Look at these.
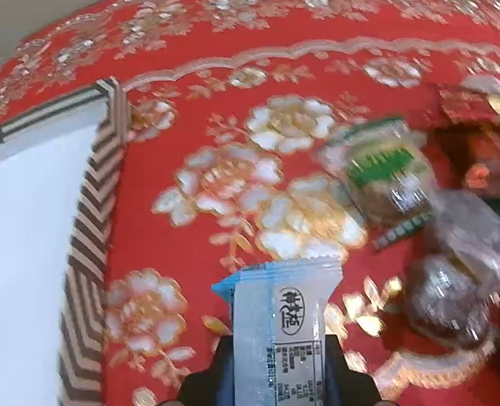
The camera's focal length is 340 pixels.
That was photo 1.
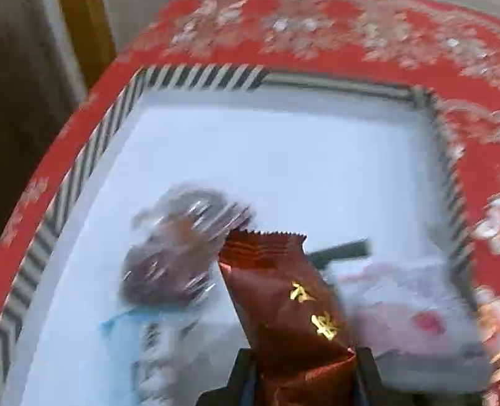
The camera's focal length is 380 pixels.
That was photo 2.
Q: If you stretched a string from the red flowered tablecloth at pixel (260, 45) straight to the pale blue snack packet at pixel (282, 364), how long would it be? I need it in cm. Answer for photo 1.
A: Approximately 27.0 cm
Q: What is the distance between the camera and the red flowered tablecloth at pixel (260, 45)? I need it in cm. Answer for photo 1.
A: Approximately 28.5 cm
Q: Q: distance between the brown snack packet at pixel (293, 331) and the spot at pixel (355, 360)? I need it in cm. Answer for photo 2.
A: Approximately 2.0 cm
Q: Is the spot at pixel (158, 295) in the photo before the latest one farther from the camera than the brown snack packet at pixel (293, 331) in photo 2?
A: Yes
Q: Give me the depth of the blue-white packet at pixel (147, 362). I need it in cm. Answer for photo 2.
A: Approximately 14.9 cm
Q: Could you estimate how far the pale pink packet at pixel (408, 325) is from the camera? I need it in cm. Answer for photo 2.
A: Approximately 13.8 cm
